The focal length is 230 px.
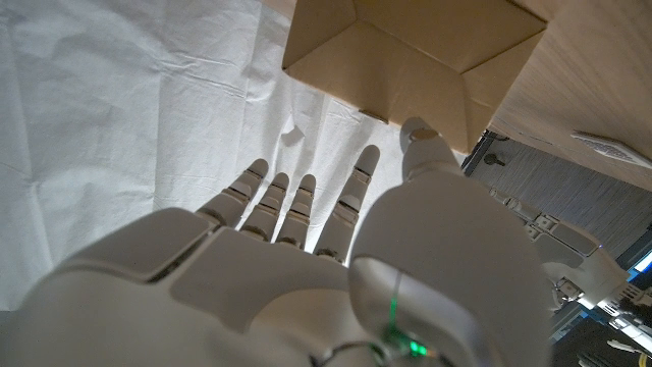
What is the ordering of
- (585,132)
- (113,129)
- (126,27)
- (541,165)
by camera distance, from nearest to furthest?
(585,132) < (126,27) < (113,129) < (541,165)

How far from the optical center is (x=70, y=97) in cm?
45.5

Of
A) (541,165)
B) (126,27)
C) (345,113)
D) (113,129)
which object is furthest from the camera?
(541,165)

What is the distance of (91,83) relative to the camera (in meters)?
0.454

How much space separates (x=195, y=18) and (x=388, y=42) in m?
0.494

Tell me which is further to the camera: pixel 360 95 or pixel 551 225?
pixel 551 225

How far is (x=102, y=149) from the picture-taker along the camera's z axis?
0.509 m

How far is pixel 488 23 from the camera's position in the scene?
0.137 metres

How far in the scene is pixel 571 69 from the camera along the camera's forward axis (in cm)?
17.8

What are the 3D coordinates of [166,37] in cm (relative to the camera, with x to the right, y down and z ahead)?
(-31.2, -28.2, 45.4)

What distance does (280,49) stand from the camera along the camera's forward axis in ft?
1.786

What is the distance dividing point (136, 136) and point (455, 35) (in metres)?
0.638

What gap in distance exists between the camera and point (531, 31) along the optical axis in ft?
0.454

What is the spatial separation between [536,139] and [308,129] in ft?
1.875

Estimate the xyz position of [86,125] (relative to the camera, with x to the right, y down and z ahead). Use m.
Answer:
(-0.502, -0.124, 0.481)

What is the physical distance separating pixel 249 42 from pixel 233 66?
0.202 ft

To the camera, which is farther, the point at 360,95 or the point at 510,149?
the point at 510,149

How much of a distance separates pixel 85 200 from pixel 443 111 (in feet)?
2.507

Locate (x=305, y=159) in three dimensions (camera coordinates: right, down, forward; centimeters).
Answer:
(-5.1, -8.4, 69.6)

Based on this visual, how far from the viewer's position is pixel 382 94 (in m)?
0.152

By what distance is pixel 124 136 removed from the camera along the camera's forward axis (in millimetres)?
514

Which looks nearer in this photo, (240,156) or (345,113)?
(240,156)

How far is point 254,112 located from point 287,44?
488 mm
